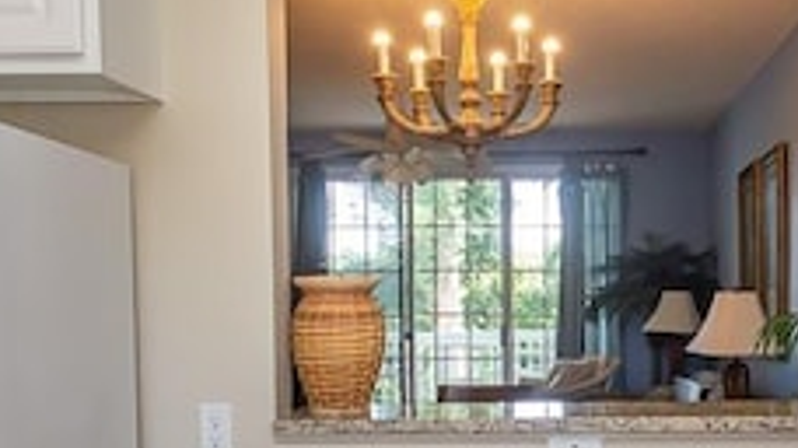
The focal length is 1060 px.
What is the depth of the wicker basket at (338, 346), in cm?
218.6
